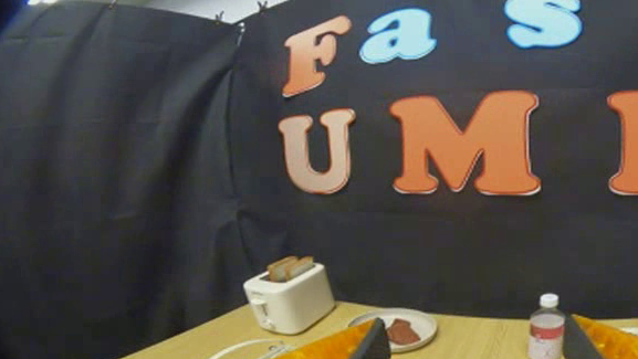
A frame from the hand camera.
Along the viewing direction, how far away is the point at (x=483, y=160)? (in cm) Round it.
Roughly 77 cm from the viewpoint.

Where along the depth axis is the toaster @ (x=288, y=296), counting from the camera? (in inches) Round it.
Around 30 in.

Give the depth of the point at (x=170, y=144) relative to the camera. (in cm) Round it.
Somewhere near 118 cm.

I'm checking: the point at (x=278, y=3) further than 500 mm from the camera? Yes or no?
Yes

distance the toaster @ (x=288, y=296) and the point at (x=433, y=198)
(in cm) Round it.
I get 45 cm.

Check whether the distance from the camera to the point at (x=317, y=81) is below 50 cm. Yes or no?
No

